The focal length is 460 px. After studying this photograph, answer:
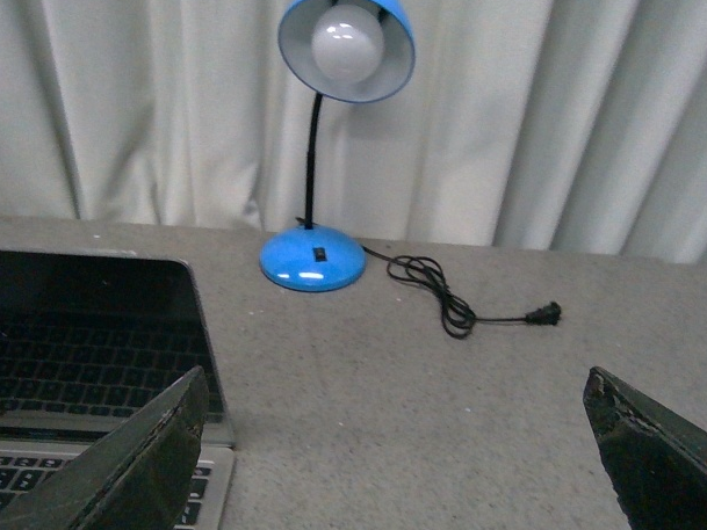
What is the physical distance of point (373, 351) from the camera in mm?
481

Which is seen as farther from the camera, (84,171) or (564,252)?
(564,252)

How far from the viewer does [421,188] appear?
65.3cm

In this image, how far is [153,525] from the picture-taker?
78 millimetres

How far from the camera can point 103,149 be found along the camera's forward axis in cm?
60.0

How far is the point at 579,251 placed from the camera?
70.1 centimetres

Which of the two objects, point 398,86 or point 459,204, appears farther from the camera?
point 459,204

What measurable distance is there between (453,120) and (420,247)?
0.18 meters

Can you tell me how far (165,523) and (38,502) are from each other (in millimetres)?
27

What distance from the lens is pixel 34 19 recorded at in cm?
54.1

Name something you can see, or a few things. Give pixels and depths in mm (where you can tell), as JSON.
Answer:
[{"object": "black cord", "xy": [453, 299]}, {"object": "blue desk lamp", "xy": [312, 260], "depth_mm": 572}]

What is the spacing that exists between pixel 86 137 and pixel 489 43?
508 mm

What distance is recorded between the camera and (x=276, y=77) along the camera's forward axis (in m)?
0.57

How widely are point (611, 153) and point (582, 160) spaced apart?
0.04 m

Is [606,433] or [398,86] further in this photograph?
[398,86]

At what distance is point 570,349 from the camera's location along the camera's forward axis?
505mm

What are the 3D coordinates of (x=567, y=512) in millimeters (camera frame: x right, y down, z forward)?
(163, 189, 347)

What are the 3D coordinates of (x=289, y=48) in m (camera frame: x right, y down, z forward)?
(-0.055, -0.188, 0.402)
